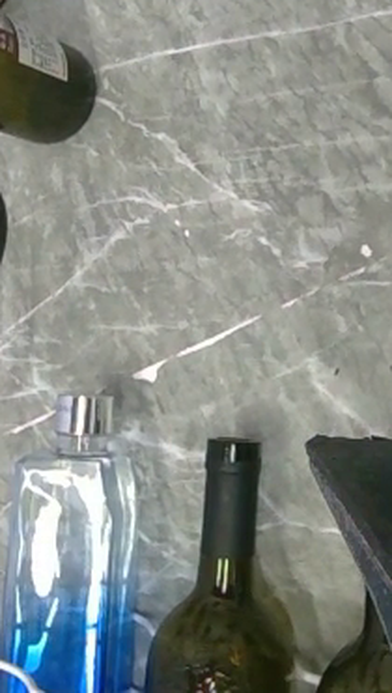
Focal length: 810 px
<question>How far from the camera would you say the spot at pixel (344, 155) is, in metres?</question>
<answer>0.455m</answer>
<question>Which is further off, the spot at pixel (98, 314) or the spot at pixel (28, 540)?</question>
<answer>the spot at pixel (98, 314)</answer>
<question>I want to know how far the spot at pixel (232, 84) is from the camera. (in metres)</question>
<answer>0.497m</answer>
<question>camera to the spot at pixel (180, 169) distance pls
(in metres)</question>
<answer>0.517m</answer>
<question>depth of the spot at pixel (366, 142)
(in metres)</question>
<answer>0.448m</answer>
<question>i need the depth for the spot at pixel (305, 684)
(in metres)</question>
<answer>0.464m</answer>
